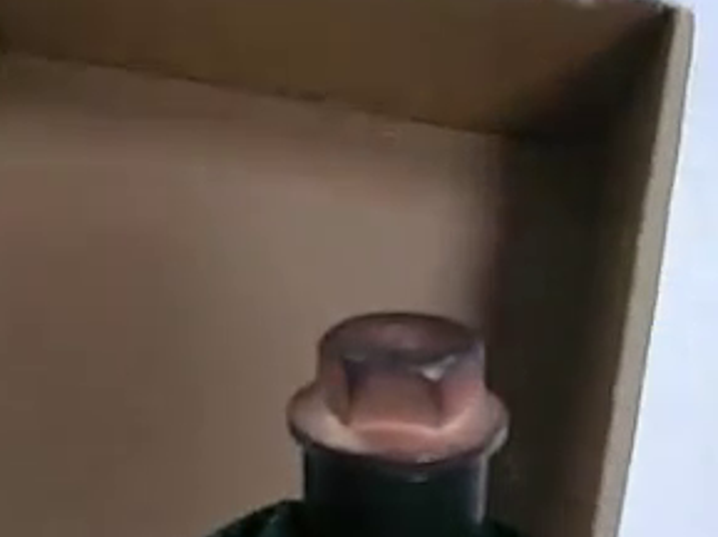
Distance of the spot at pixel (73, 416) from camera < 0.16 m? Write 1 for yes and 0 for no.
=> 0
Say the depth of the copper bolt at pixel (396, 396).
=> 0.114 m
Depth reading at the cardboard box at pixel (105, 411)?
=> 0.231 m
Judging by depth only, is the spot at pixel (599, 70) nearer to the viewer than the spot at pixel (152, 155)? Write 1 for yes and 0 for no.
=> 1
